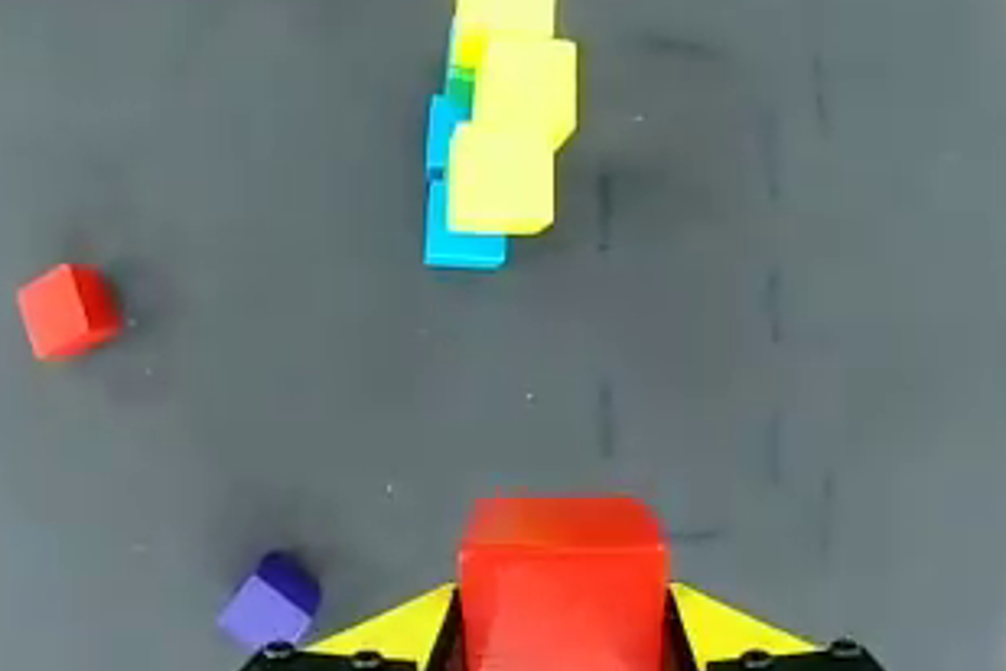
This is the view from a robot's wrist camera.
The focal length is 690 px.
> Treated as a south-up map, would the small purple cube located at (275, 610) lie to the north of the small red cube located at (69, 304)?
Yes
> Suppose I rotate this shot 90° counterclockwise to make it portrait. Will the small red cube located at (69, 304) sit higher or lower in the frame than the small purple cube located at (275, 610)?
Lower
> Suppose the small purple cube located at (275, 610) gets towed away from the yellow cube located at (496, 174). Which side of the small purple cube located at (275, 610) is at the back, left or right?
Right
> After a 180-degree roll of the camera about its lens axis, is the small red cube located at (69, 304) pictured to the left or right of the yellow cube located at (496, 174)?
Right
